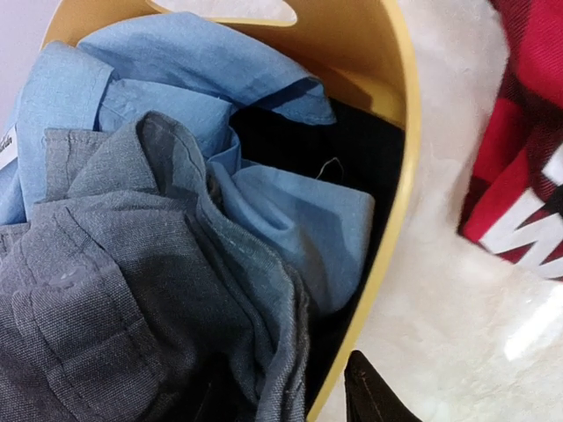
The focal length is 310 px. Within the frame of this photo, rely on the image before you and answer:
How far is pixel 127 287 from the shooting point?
0.244ft

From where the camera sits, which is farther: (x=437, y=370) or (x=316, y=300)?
(x=437, y=370)

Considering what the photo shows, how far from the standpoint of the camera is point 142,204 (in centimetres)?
9.6

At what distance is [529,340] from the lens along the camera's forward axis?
0.117 meters

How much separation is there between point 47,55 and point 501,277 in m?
0.250

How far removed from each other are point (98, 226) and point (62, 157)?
5.7 centimetres

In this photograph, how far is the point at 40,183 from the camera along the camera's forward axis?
0.363 ft

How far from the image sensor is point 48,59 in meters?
0.109

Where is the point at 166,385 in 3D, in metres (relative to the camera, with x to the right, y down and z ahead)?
(-0.033, 0.049, 0.074)

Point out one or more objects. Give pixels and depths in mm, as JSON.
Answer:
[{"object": "grey shirt", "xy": [133, 291], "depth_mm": 78}, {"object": "pale blue shirt", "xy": [290, 221], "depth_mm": 89}]

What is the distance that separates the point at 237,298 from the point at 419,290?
0.345ft

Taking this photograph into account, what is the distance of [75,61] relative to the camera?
0.363ft

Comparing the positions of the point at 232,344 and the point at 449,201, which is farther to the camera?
the point at 449,201

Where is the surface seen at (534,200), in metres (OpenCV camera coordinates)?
(0.090, -0.004, 0.085)

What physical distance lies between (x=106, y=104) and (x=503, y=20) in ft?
0.527

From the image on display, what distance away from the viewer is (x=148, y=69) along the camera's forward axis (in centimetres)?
12.2

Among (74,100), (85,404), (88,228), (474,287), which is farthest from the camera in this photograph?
(474,287)

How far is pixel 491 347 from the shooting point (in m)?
0.129
